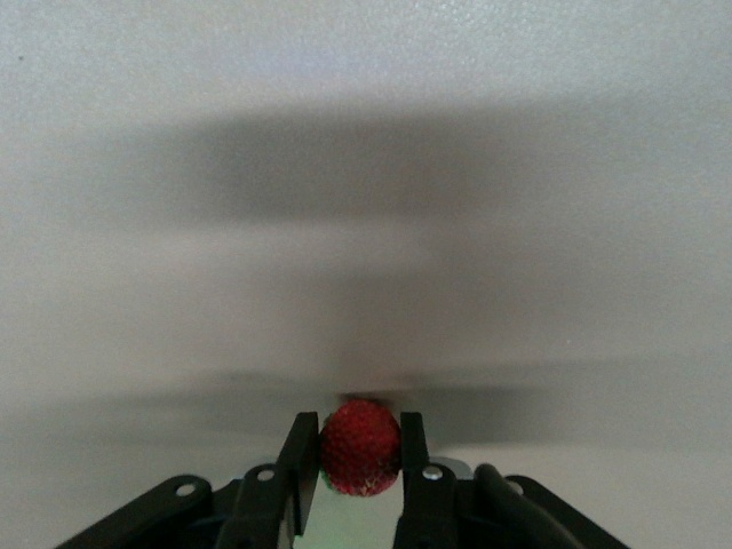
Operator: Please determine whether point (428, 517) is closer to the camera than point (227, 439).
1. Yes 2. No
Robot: 1.
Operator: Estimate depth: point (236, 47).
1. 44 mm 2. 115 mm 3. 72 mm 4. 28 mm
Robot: 2.
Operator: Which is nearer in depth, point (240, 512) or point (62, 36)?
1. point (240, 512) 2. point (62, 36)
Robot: 1.
